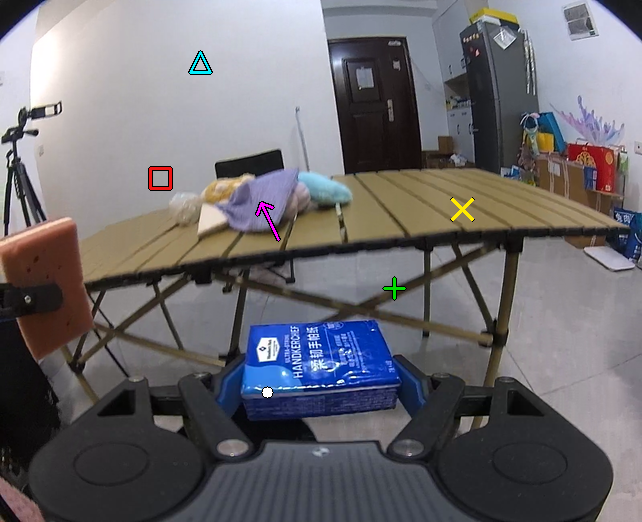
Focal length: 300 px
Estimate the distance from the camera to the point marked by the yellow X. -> 13.1 in
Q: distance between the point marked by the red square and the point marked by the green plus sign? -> 82.4 in
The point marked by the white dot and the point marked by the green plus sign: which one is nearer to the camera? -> the point marked by the white dot
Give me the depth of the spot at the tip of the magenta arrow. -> 13.1 in
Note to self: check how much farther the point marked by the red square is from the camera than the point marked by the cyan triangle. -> 14.7 in
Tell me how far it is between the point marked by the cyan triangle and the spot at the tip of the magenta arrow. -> 77.7 in
